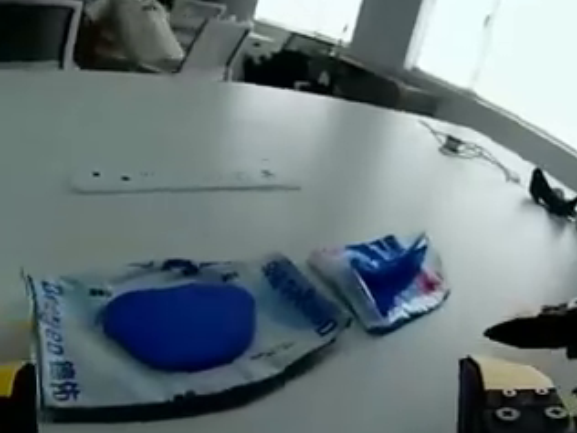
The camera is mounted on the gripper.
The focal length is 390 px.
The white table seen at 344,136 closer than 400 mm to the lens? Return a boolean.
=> false
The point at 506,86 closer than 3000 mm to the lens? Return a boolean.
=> true
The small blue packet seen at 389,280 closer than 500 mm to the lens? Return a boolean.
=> true
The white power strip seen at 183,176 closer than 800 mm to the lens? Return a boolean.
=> true
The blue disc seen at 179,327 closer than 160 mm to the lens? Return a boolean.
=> false
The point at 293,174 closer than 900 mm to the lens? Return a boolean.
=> true
